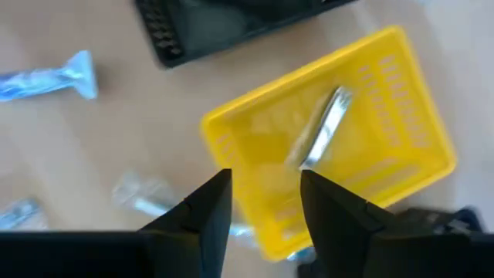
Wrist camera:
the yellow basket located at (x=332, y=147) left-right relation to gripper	Right
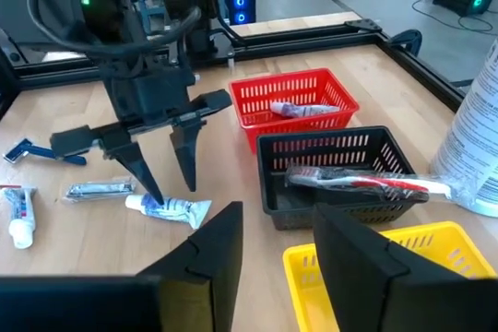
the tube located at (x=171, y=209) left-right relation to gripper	Left
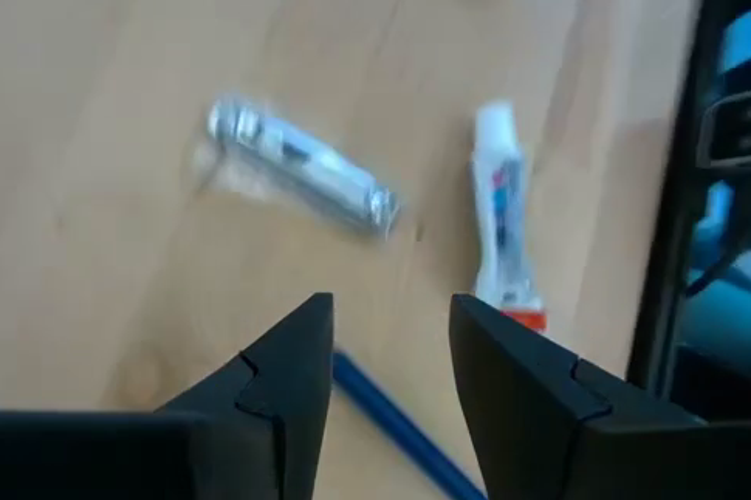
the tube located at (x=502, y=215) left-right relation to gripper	Right
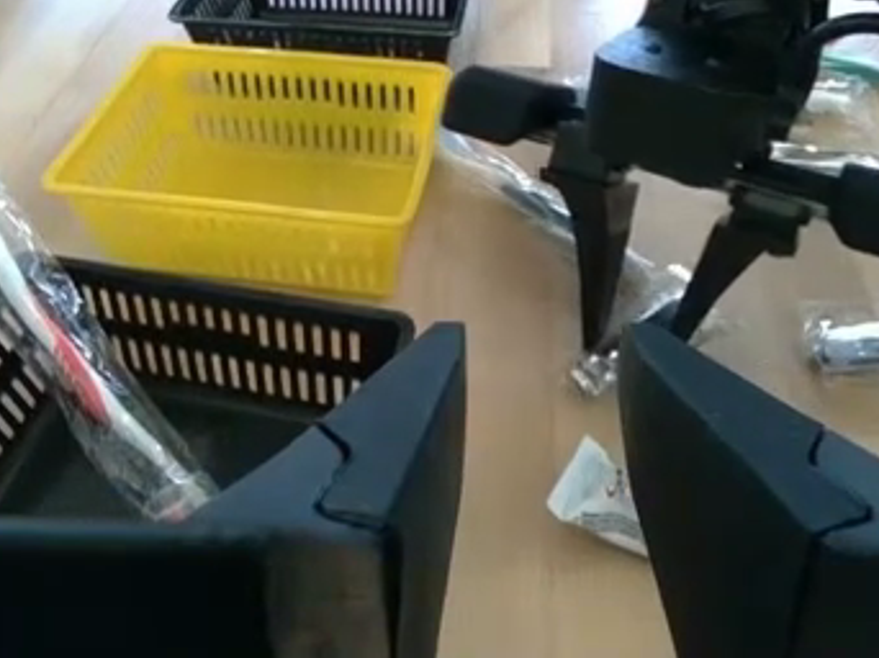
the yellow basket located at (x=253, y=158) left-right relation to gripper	Left
